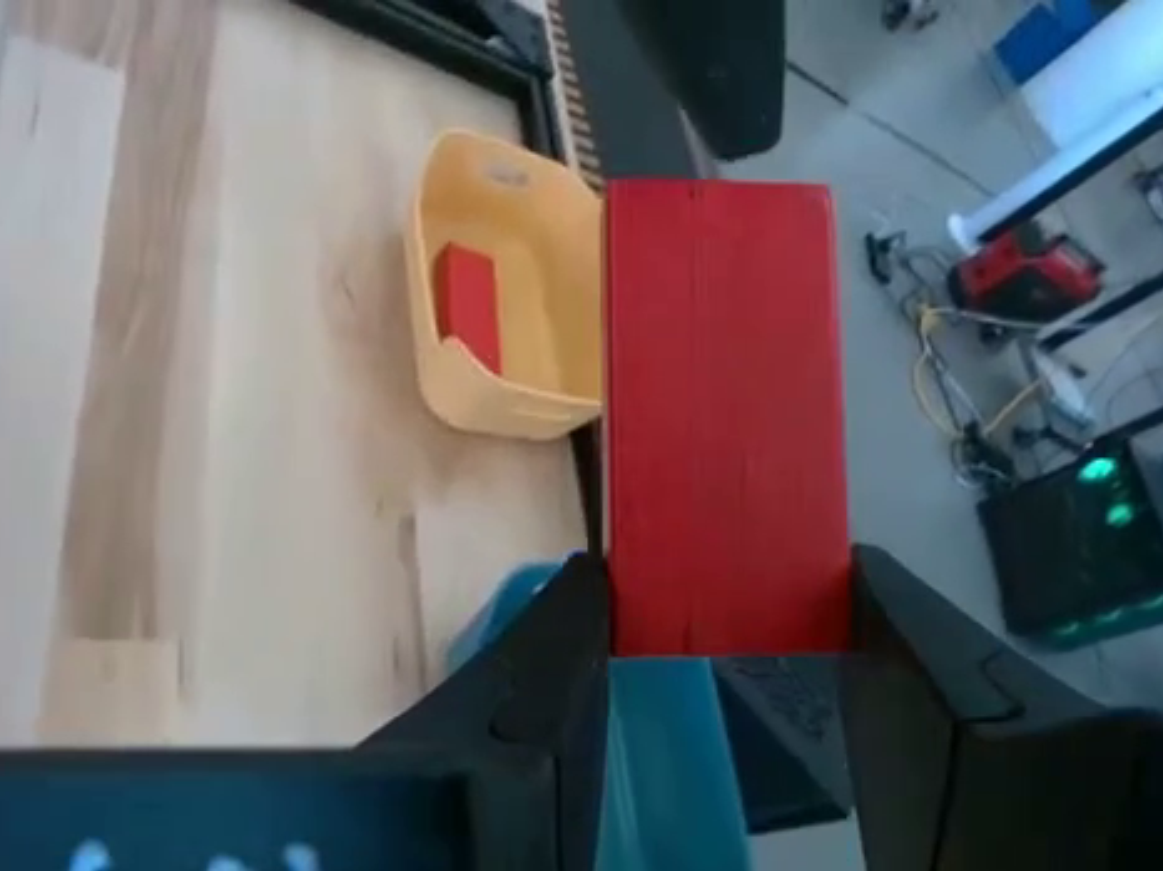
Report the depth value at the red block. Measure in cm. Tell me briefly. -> Roughly 10.4 centimeters from the viewpoint.
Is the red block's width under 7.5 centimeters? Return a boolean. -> True
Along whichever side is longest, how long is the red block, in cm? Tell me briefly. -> About 6.2 centimeters, I think.
